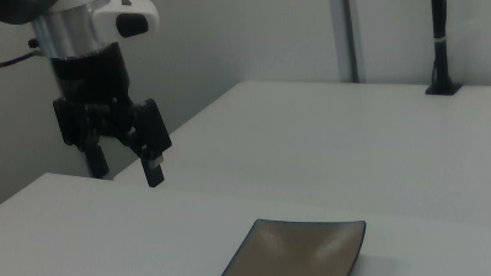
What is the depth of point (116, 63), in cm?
81.6
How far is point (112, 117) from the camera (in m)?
0.842
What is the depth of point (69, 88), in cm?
81.1
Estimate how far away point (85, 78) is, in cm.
80.0
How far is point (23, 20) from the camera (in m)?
0.699
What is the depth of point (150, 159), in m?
0.856
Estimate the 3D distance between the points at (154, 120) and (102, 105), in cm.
6.3
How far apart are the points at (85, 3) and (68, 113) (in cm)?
15.9
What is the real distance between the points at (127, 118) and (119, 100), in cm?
2.2
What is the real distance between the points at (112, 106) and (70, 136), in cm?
9.9
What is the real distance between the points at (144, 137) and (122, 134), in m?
0.029
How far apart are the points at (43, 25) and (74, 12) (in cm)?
3.6
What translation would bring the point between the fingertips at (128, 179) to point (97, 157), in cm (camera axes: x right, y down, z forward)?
-4.0, -2.8, 1.0
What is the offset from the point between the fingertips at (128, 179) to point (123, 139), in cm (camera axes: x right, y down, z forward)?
0.8, -3.9, -6.4
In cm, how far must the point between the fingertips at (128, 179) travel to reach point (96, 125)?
7.9
